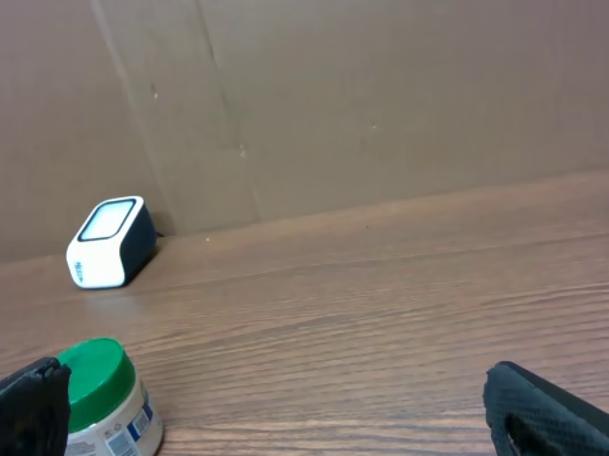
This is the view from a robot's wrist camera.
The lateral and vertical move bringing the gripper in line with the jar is one hundred fifteen millimetres left and one hundred sixty-two millimetres down.
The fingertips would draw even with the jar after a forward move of one hundred twenty-four millimetres.
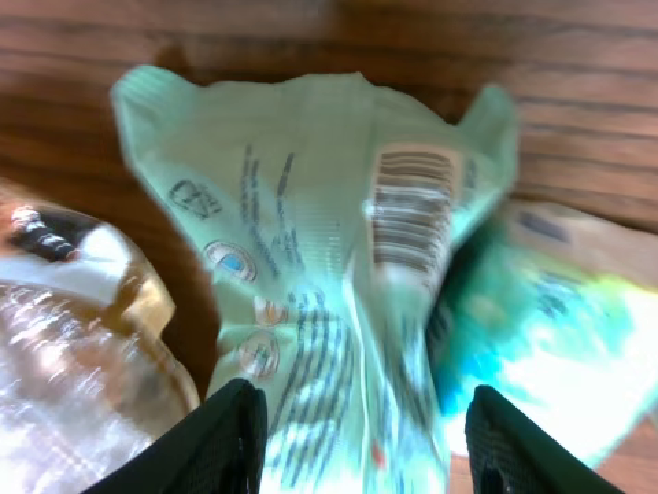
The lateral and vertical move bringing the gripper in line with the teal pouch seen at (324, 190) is six millimetres left and forty-six millimetres up.
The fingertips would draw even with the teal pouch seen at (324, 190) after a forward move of six millimetres.
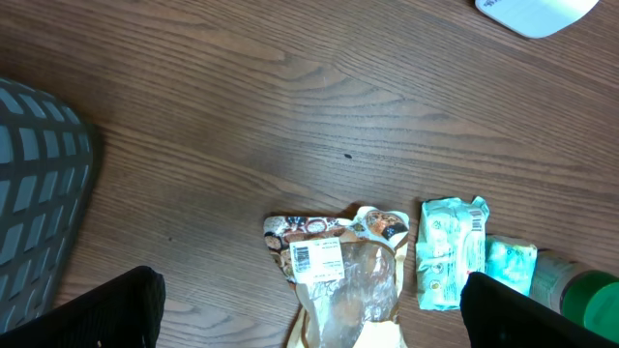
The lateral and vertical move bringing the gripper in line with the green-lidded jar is two hundred fifty-seven millimetres right and one hundred sixty-one millimetres down.
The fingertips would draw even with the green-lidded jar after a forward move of one hundred fifty-three millimetres.
